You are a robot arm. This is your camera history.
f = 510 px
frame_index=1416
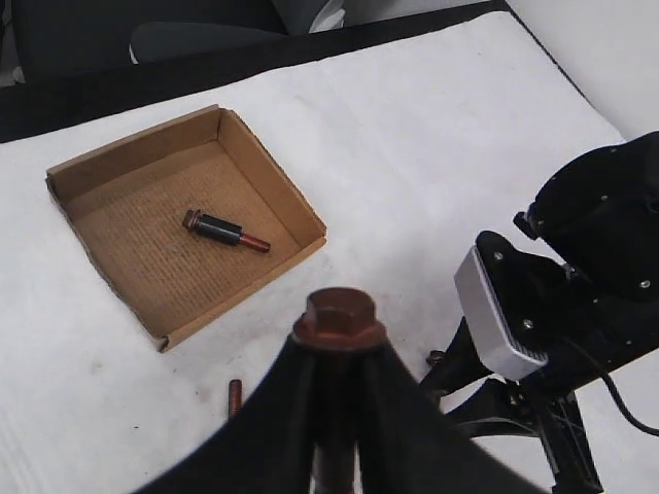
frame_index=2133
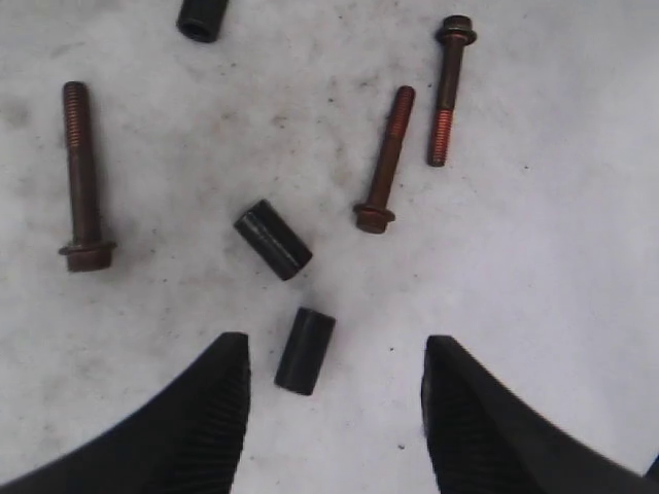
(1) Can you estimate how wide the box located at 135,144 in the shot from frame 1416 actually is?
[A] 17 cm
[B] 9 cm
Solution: [A] 17 cm
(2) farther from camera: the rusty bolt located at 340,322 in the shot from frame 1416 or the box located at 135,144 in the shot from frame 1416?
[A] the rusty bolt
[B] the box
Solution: [B] the box
